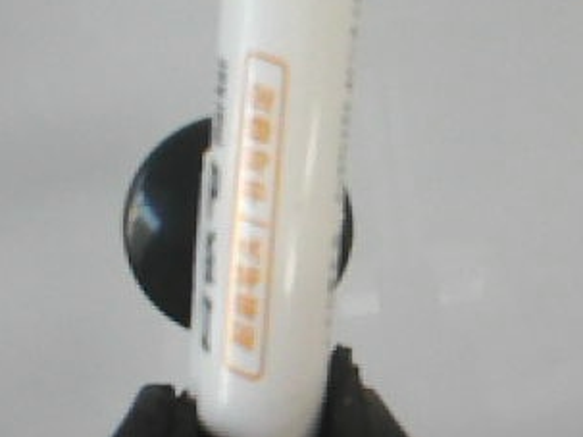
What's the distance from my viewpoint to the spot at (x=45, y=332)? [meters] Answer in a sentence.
The spot at (x=45, y=332) appears at a camera distance of 0.27 m.
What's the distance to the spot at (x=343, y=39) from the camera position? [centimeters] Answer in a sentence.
The spot at (x=343, y=39) sits 10 cm from the camera.
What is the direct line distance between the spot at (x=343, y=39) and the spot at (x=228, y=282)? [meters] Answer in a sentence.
The spot at (x=343, y=39) and the spot at (x=228, y=282) are 0.03 m apart.
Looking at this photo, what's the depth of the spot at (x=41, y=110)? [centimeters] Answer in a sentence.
The spot at (x=41, y=110) sits 24 cm from the camera.
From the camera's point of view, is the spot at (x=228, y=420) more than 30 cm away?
no
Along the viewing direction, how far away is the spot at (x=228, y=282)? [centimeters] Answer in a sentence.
The distance between the lens and the spot at (x=228, y=282) is 10 cm.
